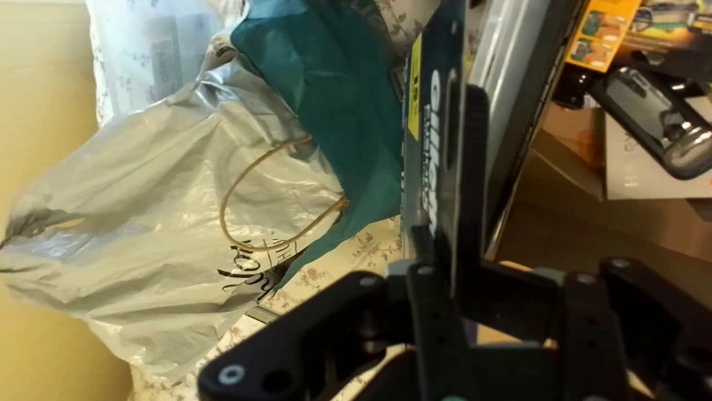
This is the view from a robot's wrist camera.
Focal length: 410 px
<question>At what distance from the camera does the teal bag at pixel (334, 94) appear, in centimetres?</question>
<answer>Measured from the camera, the teal bag at pixel (334, 94) is 36.9 centimetres away.</answer>
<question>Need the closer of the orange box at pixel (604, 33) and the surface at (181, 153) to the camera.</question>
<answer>Depth-wise, of the orange box at pixel (604, 33) and the surface at (181, 153), the nearer is the surface at (181, 153).</answer>
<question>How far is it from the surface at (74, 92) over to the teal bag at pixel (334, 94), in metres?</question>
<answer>The actual distance between the surface at (74, 92) and the teal bag at pixel (334, 94) is close to 0.889 metres.</answer>
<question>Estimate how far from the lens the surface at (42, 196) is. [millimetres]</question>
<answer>In this image, the depth of the surface at (42, 196) is roughly 349 millimetres.</answer>
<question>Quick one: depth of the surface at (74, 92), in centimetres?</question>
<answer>The camera is separated from the surface at (74, 92) by 95.8 centimetres.</answer>
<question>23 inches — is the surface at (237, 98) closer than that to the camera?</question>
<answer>yes</answer>
